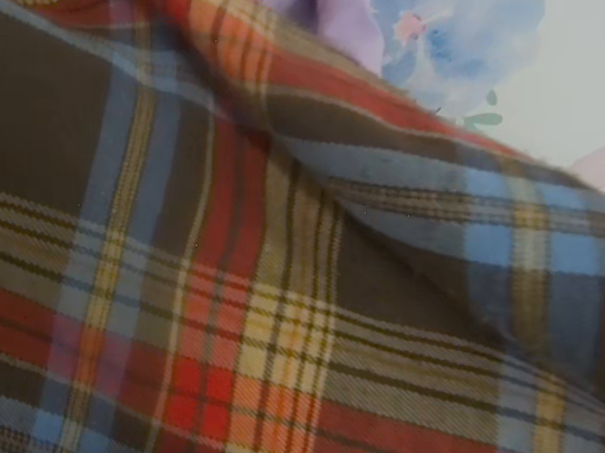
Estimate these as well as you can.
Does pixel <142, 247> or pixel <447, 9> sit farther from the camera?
pixel <447, 9>
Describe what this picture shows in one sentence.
A close-up of a folded plaid cloth in brown, blue, red and yellow, with a pale surface bearing a blue watercolor-style flower and a bit of lilac material visible behind it.
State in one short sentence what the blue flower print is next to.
The blue flower print is next to the plaid cloth and a bit of lilac material.
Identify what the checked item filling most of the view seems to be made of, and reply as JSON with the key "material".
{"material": "woven fabric"}
